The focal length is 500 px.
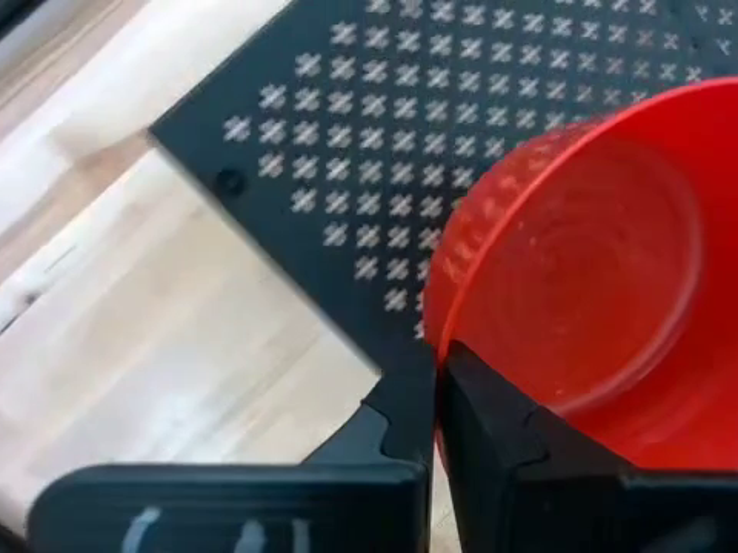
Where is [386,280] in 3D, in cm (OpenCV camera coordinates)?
(0.7, 0.1, 17.9)

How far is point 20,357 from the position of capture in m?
0.310

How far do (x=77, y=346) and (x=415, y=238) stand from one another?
0.802ft

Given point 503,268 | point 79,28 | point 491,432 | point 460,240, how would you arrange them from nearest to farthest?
point 491,432, point 460,240, point 503,268, point 79,28

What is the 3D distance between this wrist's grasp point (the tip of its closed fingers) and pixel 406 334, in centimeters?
7.3

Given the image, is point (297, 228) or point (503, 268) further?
point (297, 228)

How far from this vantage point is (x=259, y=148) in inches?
6.62

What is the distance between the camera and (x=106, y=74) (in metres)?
0.298

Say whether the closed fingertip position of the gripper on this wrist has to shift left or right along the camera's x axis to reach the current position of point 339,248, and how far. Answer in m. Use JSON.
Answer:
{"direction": "left", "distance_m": 0.027}

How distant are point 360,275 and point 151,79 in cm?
21.2

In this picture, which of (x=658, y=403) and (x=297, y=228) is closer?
(x=658, y=403)

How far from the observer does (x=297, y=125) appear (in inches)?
6.65

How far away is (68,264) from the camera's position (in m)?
0.308

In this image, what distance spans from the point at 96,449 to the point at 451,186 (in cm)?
28.7

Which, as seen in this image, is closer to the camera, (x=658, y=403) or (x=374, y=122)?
(x=658, y=403)

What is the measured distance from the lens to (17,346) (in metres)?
0.309

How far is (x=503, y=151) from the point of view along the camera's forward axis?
0.589ft

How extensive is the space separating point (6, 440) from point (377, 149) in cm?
30.3

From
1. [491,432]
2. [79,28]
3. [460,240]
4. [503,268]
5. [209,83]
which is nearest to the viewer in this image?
[491,432]

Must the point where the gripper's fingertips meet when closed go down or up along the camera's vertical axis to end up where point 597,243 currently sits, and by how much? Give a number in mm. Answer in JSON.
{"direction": "up", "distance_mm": 30}

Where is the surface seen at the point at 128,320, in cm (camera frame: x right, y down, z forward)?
(-14.9, 2.7, 31.6)

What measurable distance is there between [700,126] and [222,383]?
29.6 centimetres

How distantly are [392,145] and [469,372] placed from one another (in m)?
0.108

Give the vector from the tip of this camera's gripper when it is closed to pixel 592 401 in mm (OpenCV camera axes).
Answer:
(53, 19, 42)

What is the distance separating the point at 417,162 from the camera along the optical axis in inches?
6.92

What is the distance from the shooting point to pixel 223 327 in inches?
12.76

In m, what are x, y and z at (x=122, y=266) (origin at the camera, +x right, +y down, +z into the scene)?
(-0.150, -0.006, 0.312)
